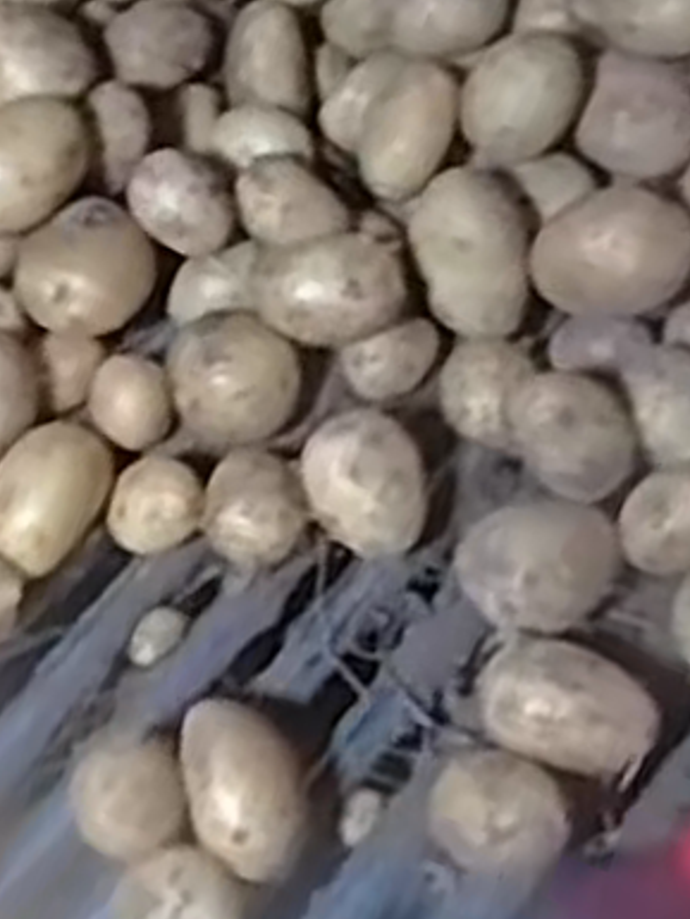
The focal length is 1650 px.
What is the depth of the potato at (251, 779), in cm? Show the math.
Opposite edges: (226, 698), (262, 885)
Actual size: about 6.1 cm
Size in pixels = sqrt((262 - 226)^2 + (885 - 698)^2) = 190 px
Distance = focal length * actual size / size in pixels = 1650 * 6.1 / 190 = 53.0 cm
